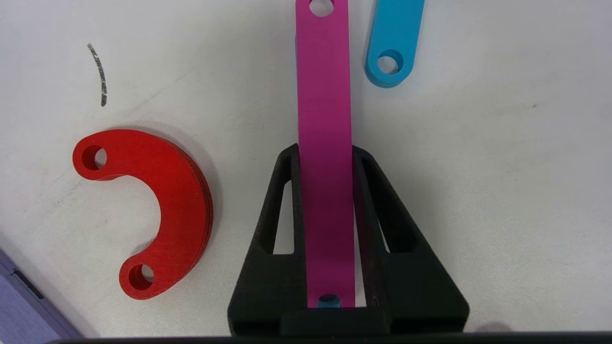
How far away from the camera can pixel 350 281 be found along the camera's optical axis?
0.12 m

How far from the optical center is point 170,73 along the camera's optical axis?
13.0 cm

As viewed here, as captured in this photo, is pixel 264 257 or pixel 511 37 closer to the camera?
pixel 264 257

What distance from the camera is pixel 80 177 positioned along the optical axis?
0.13m

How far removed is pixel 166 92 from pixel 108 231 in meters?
0.06

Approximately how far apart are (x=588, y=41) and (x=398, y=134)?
9.6 cm

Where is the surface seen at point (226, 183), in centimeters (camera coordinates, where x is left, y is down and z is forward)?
(3.2, 0.6, 12.9)

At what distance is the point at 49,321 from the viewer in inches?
4.82

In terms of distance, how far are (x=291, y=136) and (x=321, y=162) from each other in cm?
2.4

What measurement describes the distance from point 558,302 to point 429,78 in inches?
4.38

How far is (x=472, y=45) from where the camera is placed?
136 mm

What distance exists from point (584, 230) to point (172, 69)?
0.624ft

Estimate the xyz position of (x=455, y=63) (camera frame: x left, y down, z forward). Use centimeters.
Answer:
(-6.8, -4.7, 13.6)

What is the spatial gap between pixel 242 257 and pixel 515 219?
119 millimetres

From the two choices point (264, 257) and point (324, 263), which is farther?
point (324, 263)

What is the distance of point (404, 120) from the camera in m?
0.13

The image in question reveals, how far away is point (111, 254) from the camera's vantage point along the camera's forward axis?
130 mm

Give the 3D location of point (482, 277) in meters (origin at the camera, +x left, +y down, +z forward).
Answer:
(-0.078, 0.047, 0.132)

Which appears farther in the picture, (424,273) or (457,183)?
(457,183)

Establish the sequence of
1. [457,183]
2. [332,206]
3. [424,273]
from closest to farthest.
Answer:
1. [424,273]
2. [332,206]
3. [457,183]

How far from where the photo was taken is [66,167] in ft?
0.43

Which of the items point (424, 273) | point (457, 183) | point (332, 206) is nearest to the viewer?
point (424, 273)

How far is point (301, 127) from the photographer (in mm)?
110
